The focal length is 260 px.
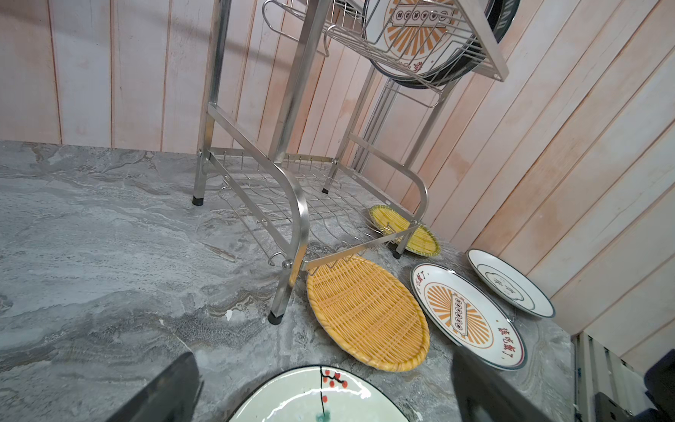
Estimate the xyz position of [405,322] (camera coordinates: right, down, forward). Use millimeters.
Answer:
(94, 145, 358)

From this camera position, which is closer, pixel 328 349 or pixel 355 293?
pixel 328 349

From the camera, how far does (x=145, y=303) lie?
9.51 inches

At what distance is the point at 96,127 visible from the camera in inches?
16.36

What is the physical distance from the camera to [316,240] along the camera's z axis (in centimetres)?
45.6

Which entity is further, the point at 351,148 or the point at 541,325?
the point at 351,148

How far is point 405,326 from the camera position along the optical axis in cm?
35.0

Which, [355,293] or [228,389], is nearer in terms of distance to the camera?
[228,389]

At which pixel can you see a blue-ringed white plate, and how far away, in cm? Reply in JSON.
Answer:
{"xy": [507, 282], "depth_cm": 64.0}

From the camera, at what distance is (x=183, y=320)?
0.801 feet

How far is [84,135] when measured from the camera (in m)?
0.409

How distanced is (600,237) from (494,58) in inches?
21.05

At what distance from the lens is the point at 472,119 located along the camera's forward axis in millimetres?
739

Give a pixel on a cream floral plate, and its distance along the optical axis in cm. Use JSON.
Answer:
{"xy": [313, 409], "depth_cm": 22.2}

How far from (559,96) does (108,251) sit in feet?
2.916

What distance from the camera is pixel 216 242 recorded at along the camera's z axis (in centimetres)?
34.7

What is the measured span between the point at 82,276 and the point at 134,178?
0.634 feet

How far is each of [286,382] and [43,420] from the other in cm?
16.4

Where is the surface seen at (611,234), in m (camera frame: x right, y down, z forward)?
(0.587, 0.048, 0.582)
